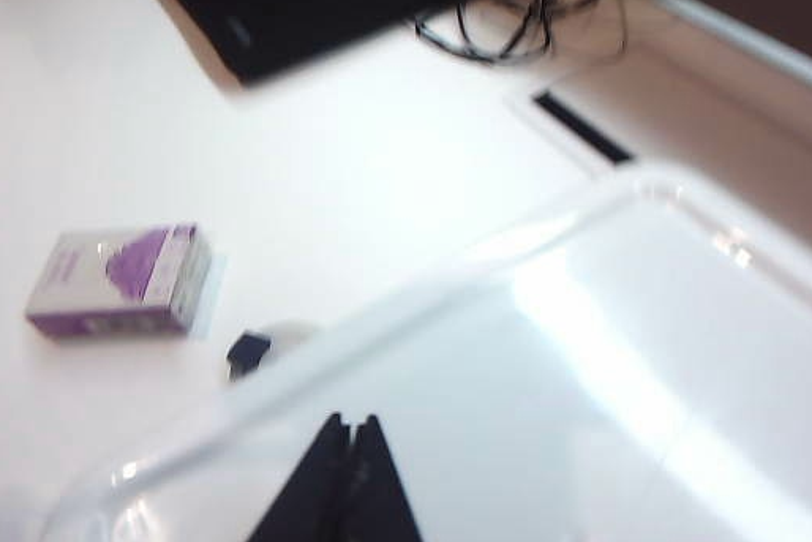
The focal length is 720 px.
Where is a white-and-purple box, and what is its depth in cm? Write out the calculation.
Location: (109, 282)
Endpoints: (115, 230), (119, 330)
Span in the image = √((119 - 115)² + (330 - 230)²) = 100 px
Actual span ≈ 5.4 cm
Distance = focal length · actual span / span in the image = 720 · 5.4 / 100 = 38.9 cm
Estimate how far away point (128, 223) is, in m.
0.430
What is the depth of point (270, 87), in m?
0.516
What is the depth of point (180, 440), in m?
0.322
